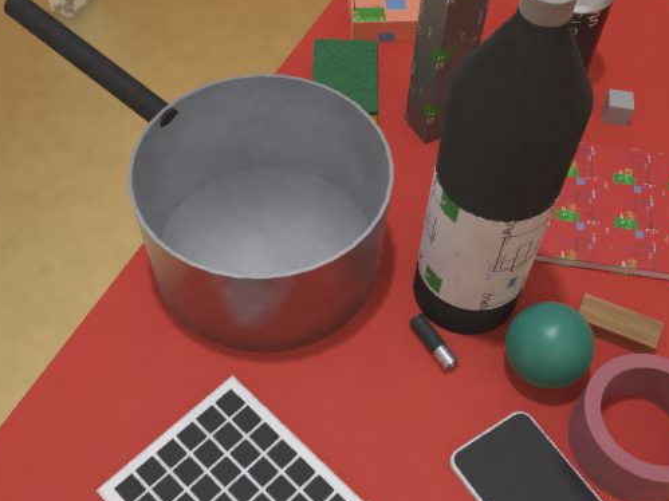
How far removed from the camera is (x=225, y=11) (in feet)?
6.896

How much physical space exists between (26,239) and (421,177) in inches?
45.22

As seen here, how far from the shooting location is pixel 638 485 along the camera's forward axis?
0.593 m

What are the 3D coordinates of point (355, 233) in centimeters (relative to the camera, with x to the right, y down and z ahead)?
(1.9, -1.5, 74.7)

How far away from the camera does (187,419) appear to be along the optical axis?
63.3 centimetres

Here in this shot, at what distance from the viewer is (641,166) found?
789 millimetres

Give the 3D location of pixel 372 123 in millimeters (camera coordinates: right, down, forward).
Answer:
(29, -99, 671)

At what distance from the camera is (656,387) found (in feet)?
2.129

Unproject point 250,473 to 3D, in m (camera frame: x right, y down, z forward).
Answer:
(-0.061, 0.161, 0.608)

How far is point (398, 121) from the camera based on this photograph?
0.830 meters

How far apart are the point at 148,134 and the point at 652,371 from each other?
0.423 m

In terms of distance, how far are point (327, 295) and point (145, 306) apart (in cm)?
16.8

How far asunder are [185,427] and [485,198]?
0.276 m

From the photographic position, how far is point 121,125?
6.170ft

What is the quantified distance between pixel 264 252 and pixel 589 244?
280 millimetres

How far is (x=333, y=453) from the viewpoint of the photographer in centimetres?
63.6

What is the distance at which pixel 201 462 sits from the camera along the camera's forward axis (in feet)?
2.013
